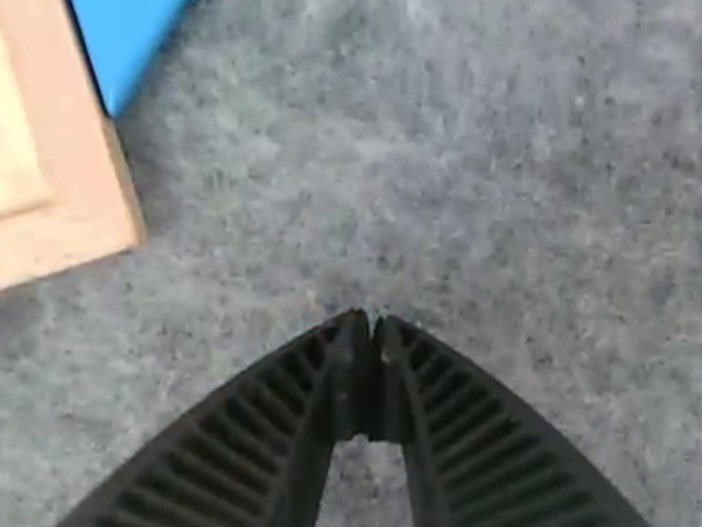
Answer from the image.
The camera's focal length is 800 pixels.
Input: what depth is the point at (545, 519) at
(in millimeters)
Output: 88 mm.
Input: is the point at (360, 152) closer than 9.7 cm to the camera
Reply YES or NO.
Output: NO.
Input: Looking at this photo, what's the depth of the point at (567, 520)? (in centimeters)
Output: 8.7 cm.
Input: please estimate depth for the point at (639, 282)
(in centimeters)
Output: 14.2 cm.
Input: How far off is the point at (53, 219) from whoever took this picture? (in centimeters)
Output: 12.4 cm.
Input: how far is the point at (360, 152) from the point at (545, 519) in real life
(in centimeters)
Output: 6.9 cm.
